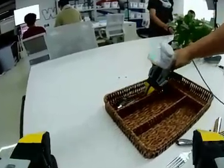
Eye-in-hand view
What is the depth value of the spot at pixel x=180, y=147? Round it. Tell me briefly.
Somewhere near 0.28 m.
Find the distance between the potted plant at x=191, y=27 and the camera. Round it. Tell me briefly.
The depth is 0.66 m.
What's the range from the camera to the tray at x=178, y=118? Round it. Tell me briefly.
0.37 m from the camera.
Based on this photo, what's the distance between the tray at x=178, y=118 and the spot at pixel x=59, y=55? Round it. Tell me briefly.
roughly 1.05 m
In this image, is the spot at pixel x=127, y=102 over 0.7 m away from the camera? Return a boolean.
False
